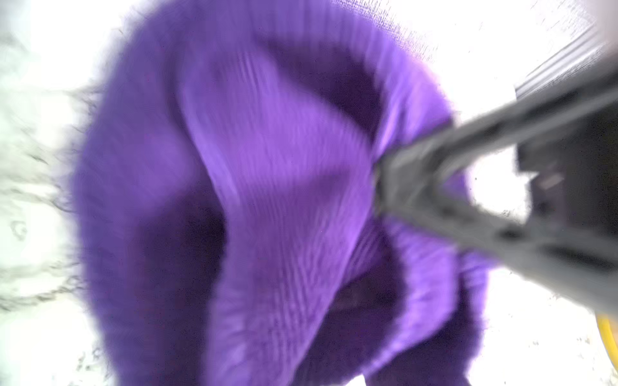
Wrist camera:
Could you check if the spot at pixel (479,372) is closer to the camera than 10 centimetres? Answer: no
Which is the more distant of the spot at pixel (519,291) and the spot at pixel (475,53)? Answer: spot at pixel (475,53)
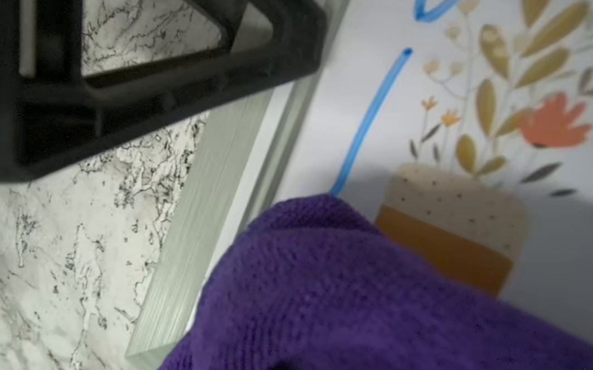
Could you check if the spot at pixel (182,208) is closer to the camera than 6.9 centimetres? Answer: no
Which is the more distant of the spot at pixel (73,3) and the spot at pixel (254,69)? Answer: spot at pixel (254,69)
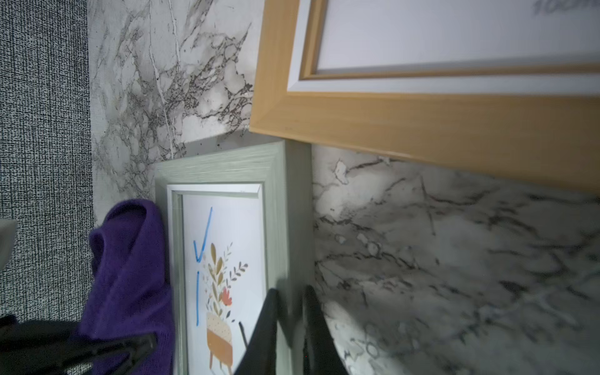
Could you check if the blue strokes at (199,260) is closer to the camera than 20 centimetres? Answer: yes
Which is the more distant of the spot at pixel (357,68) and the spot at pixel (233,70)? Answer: spot at pixel (233,70)
